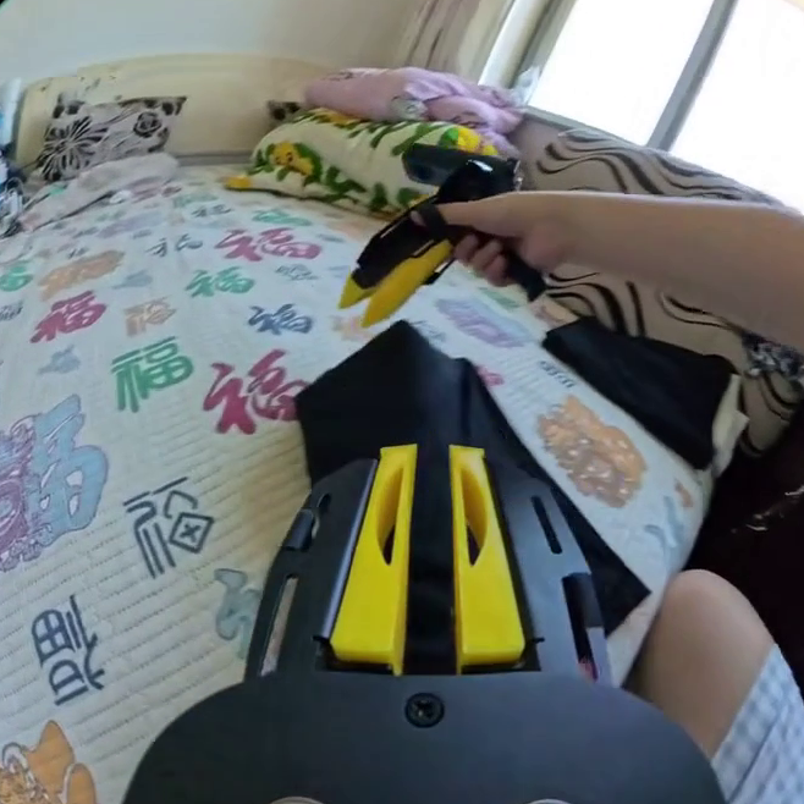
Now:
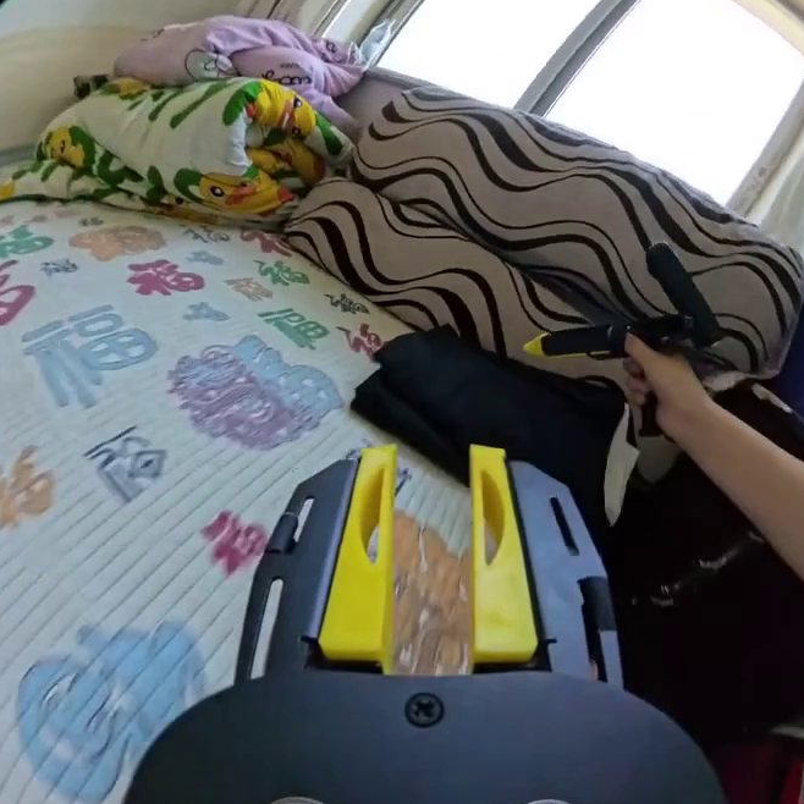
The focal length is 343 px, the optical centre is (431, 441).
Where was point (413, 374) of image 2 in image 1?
[580, 333]
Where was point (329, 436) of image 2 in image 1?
[531, 353]
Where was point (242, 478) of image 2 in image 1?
[487, 356]
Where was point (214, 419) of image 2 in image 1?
[467, 329]
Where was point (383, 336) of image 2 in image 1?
[556, 315]
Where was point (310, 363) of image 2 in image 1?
[514, 318]
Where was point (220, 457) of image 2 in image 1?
[474, 345]
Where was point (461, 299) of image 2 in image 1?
[612, 293]
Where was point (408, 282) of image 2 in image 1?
[574, 280]
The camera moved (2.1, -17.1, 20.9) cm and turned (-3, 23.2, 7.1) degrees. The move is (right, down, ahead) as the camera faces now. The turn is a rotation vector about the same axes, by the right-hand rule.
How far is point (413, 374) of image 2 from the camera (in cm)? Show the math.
Same point in image 1: (580, 333)
Lens distortion: too large to triangulate
Estimated depth ≈ 43.7 cm
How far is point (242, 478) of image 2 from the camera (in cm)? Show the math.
Same point in image 1: (487, 356)
Lens distortion: too large to triangulate
Estimated depth ≈ 24.5 cm
